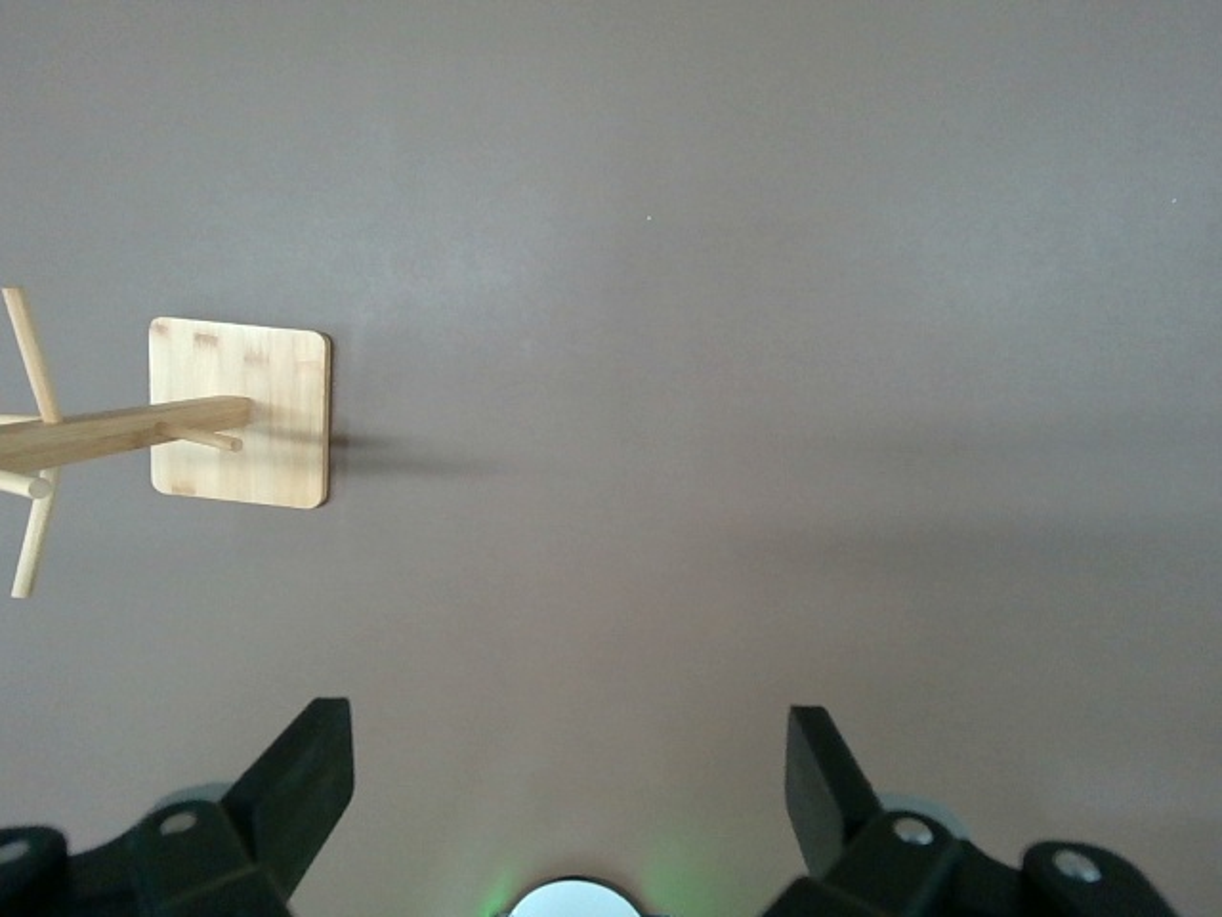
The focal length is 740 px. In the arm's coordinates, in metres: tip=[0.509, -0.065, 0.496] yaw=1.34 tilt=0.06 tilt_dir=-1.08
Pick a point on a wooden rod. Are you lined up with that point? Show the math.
Wooden rod: pixel (35, 444)
Going straight down, the gripper lands at: (632, 463)
Error right in the picture ≈ -0.334 m
Error up in the picture ≈ 0.048 m
Picture right, in the arm's axes = (cos(yaw), sin(yaw)) = (cos(1.34), sin(1.34)) = (0.229, 0.973)
Picture up, in the arm's axes = (-sin(yaw), cos(yaw)) = (-0.973, 0.229)
Move = error right * picture right + error up * picture up = -0.334 * (0.229, 0.973) + 0.048 * (-0.973, 0.229) = (-0.123, -0.314) m
New position = tip + move = (0.509, -0.065) + (-0.123, -0.314) = (0.386, -0.379) m
Length of the move = sqrt((-0.123)^2 + (-0.314)^2) = 0.337 m
Lined up (within 0.02 m)? 0.337 >= 0.02, so no
